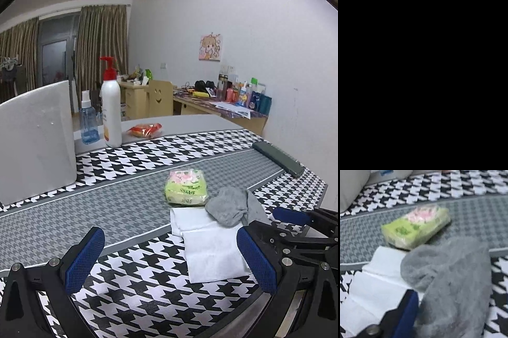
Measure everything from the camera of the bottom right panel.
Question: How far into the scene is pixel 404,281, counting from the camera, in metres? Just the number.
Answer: 0.169

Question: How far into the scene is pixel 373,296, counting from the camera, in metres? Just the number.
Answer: 0.163

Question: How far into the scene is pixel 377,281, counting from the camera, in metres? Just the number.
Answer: 0.171

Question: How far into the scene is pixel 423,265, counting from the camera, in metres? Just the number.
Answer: 0.162

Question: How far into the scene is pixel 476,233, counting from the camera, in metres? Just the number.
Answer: 0.199

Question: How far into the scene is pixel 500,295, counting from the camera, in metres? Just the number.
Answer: 0.143

